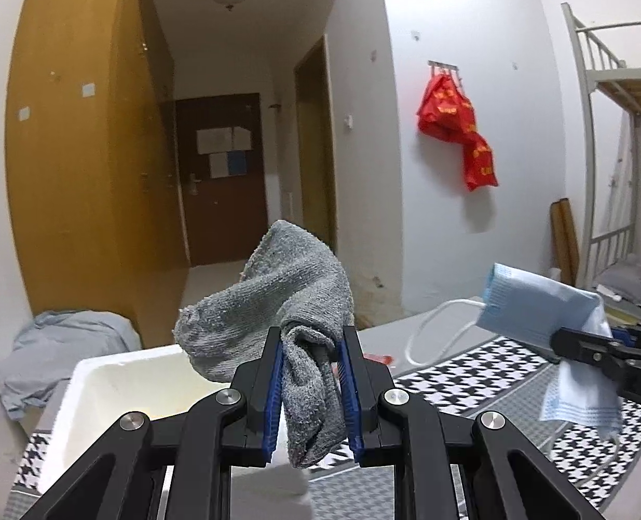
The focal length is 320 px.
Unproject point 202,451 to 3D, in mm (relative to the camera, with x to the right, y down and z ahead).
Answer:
(-25, 42, 57)

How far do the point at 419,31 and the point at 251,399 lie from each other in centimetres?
172.1

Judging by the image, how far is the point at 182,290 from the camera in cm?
280.0

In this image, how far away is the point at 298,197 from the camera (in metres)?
3.043

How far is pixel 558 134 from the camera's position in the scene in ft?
5.671

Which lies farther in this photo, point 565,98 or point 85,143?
point 565,98

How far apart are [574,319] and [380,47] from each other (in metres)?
1.580

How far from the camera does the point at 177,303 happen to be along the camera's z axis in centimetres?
241.5

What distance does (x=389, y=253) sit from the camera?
5.300 feet

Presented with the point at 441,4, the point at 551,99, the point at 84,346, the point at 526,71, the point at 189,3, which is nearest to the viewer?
the point at 84,346

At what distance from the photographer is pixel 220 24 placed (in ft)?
7.613

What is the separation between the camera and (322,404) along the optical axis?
97 millimetres

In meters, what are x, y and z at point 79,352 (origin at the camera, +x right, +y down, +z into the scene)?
(-0.889, 0.350, 0.903)

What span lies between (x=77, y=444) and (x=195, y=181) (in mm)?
3736

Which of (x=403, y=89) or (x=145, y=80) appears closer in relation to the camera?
(x=403, y=89)

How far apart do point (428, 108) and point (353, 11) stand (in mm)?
820

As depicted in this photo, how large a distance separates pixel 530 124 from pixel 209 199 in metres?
3.339

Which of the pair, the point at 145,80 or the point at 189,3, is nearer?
the point at 145,80

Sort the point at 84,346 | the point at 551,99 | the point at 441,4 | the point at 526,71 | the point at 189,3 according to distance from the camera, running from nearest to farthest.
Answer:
1. the point at 84,346
2. the point at 441,4
3. the point at 526,71
4. the point at 551,99
5. the point at 189,3

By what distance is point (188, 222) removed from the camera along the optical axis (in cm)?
357.6

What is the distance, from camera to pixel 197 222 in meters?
3.609

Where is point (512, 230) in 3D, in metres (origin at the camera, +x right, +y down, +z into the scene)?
(1.184, -0.176, 1.715)

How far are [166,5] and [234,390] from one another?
9.588 ft
